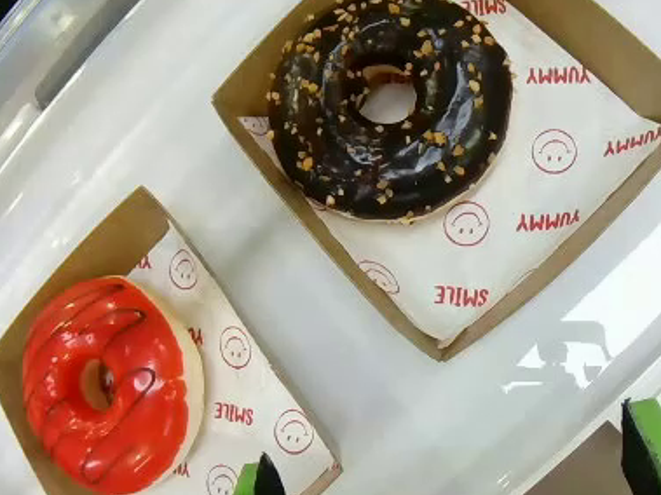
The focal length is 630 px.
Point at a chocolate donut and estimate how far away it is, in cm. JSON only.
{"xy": [368, 169], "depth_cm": 22.4}
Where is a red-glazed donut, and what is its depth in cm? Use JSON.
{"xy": [103, 335], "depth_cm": 22.9}
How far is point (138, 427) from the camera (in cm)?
22.1
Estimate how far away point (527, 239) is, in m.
0.236
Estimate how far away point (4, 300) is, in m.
0.274
